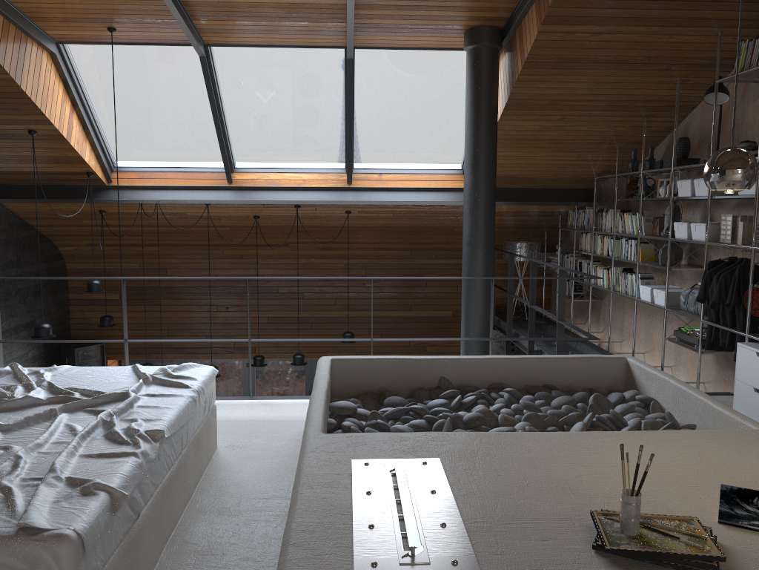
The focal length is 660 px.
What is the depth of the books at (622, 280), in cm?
660.7
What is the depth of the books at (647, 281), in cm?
612.8
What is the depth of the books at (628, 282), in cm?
641.9
